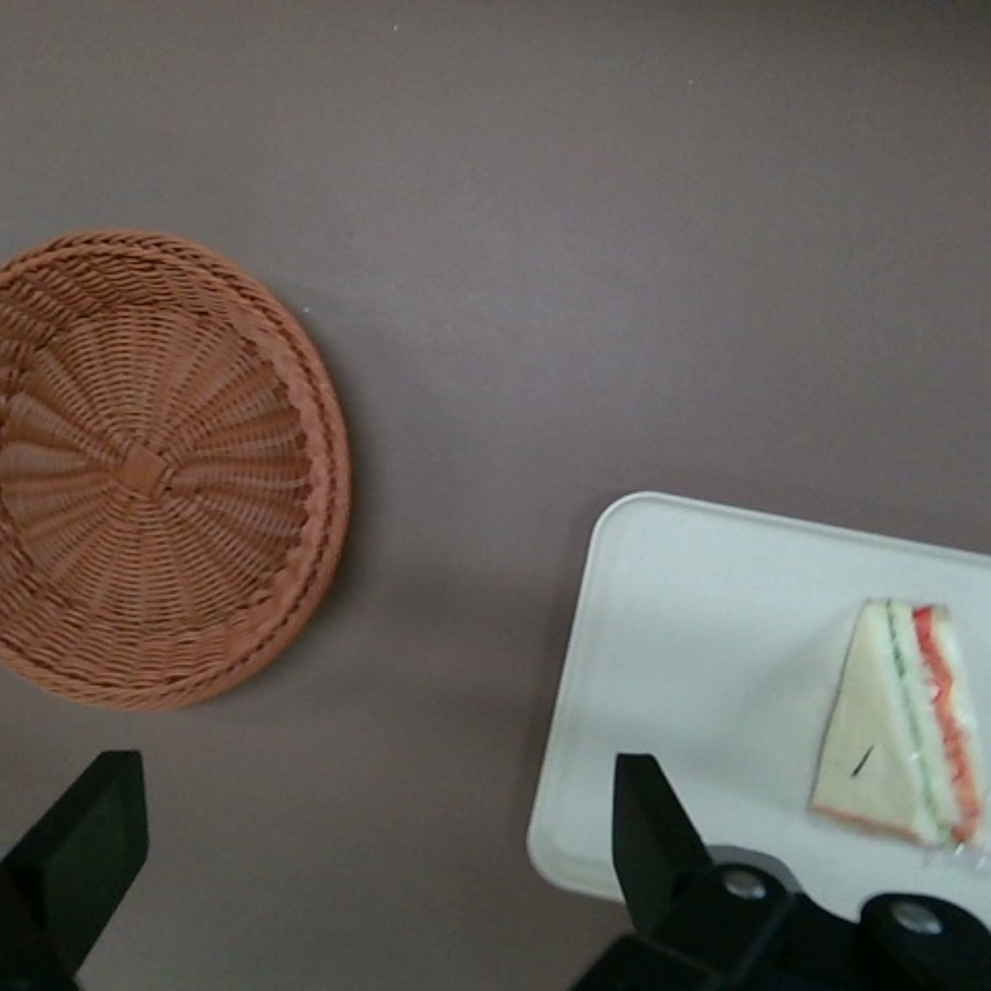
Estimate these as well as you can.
[request] In a list sorted by decreasing x-coordinate, would an object exactly at the image centre come after or before the sandwich?
[reply] After
[request] If you cut the photo in half but wanted to keep the part of the cream tray at (709, 622), which half would you throw away, right or left?
[reply] Left
[request] Does dragging the sandwich rightward take it away from the middle of the image?
[reply] Yes
[request] To centre the reddish-brown wicker basket at (118, 465) in the next shot, should the wrist yaw left or right?
[reply] Left
[request] To move the cream tray at (709, 622) farther from the frame's centre, would a left or right pan of the camera help?
[reply] Left
